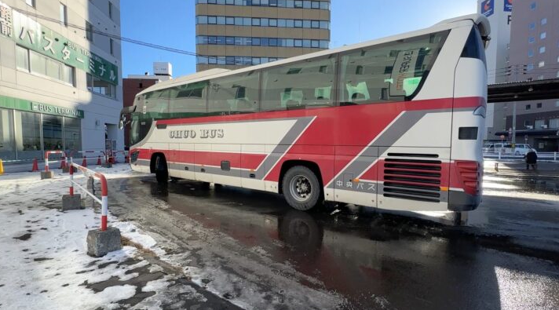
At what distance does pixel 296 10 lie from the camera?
49423 mm

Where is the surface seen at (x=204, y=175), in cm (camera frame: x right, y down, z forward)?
(-243, 66, 993)

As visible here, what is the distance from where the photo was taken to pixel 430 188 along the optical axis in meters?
5.48

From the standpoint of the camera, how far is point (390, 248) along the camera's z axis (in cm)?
500

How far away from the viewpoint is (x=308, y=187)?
7.42 m

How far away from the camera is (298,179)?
24.8ft

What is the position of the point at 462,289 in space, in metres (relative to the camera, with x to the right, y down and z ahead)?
(2.16, 1.59, 3.60)

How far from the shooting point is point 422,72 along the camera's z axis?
5546mm

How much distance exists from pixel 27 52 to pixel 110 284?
804 inches

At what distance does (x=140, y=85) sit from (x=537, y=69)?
275 ft

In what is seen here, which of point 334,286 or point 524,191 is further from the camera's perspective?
point 524,191

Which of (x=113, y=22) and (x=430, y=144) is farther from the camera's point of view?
(x=113, y=22)

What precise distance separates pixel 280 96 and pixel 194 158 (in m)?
4.18

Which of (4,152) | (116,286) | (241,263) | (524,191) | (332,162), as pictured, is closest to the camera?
(116,286)

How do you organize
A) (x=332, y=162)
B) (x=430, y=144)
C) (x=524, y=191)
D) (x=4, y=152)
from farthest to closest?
(x=4, y=152), (x=524, y=191), (x=332, y=162), (x=430, y=144)

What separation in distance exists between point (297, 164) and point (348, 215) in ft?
5.60

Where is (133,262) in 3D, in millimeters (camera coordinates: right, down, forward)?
(-2037, 1505, 4269)

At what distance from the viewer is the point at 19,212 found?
23.8 ft

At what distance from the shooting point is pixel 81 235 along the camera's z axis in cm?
547

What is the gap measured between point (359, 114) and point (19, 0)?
20779 millimetres

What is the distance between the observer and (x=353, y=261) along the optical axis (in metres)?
4.44

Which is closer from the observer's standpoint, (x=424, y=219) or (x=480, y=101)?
(x=480, y=101)

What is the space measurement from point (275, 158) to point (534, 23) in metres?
88.7
